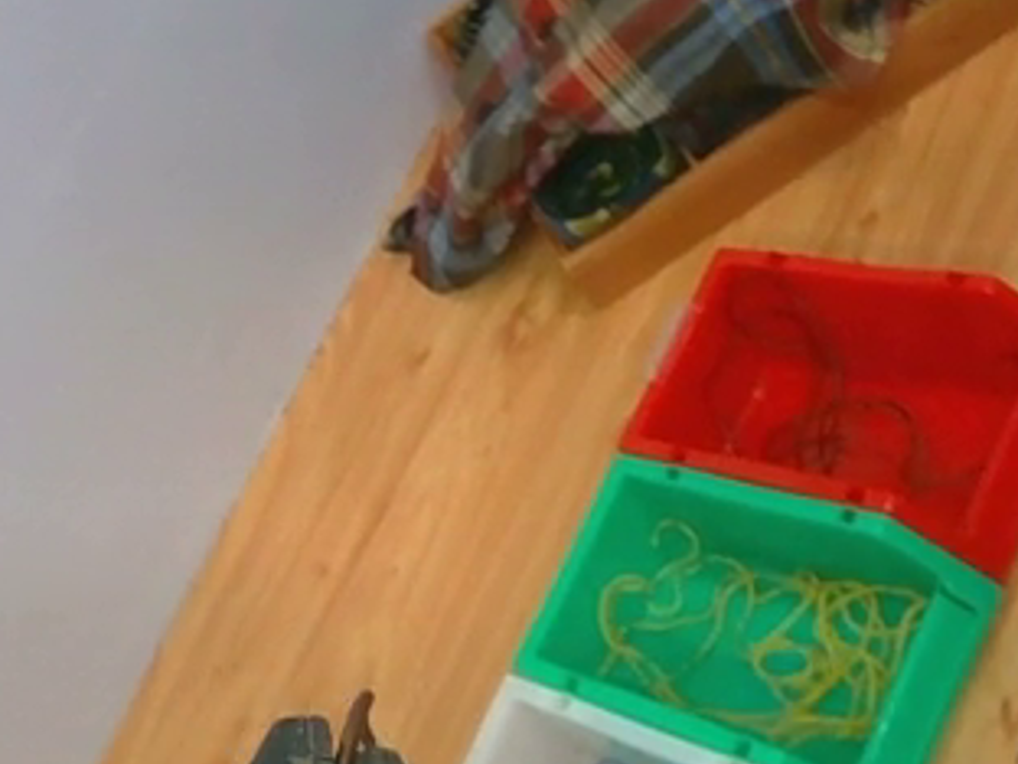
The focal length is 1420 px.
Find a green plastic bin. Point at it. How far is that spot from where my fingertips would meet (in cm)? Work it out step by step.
Where the fingertips would meet: pixel (341, 762), depth ≈ 14.9 cm
Green plastic bin: pixel (758, 524), depth ≈ 65.5 cm
Ahead = object depth - fingertip depth = 65.5 - 14.9 = 50.6 cm
Right of the fingertips ≈ 19.1 cm
Down from the fingertips ≈ -4.7 cm
Total distance = √(ahead² + right² + down²) = √(50.6² + 19.1² + (-4.7)²) = 54.3 cm
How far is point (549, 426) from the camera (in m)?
0.821
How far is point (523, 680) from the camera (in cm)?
66.6
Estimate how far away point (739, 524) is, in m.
0.667
